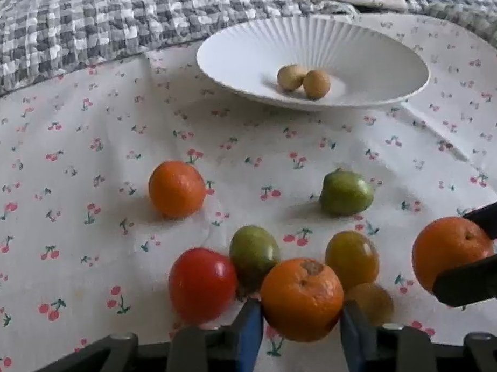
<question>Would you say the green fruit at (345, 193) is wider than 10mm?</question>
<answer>yes</answer>
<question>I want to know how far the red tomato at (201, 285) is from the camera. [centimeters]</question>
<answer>It's roughly 18.1cm from the lens.</answer>
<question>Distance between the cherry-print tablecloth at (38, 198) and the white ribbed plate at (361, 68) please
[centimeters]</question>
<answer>It comes to 32.4cm.</answer>
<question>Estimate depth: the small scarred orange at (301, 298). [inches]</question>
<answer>Its depth is about 5.6in.</answer>
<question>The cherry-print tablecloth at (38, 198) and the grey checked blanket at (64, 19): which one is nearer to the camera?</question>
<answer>Should be the cherry-print tablecloth.</answer>
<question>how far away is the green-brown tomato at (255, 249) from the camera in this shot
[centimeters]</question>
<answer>Looks like 20.6cm.</answer>
